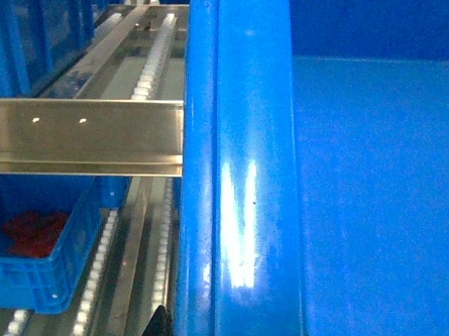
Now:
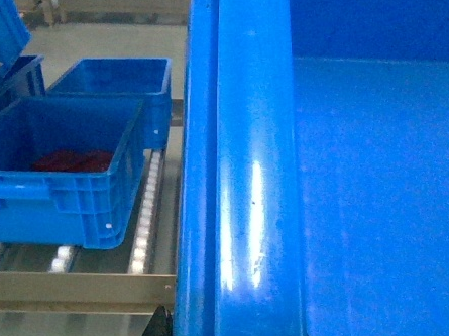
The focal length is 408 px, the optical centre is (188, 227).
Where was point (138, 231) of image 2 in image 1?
[85, 294]
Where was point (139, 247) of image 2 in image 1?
[83, 311]
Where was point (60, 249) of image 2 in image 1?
[16, 312]
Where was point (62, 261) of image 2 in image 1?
[17, 324]
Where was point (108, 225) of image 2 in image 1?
[54, 295]
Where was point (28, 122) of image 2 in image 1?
out of view
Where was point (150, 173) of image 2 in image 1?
[104, 233]
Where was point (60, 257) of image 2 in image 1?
[15, 320]
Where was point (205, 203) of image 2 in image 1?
moved
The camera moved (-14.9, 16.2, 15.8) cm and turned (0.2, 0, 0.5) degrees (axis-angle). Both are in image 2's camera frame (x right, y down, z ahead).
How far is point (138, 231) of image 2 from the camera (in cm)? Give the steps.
Same point in image 1: (85, 294)
Lens distortion: small
Corrected for the turn = (85, 294) rotated by (-0.2, 0, -0.5) degrees = (86, 296)
Disparity in y = 296 − 231 = 65 px
Pixels from centre = 296 − 227 = 69 px
Depth = (focal length × move down − pixels from centre × move ahead) ÷ disparity = (408 × 16.2 − 69 × 15.8) ÷ 65 = (6609.6 − 1090.2) ÷ 65 = 5519.4 ÷ 65 = 84.9 cm
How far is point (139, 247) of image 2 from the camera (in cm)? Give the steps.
Same point in image 1: (83, 311)
Lens distortion: small
Corrected for the turn = (83, 311) rotated by (-0.2, 0, -0.5) degrees = (84, 313)
Disparity in y = 313 − 247 = 66 px
Pixels from centre = 313 − 227 = 86 px
Depth = (focal length × move down − pixels from centre × move ahead) ÷ disparity = (408 × 16.2 − 86 × 15.8) ÷ 66 = (6609.6 − 1358.8) ÷ 66 = 5250.8 ÷ 66 = 79.6 cm
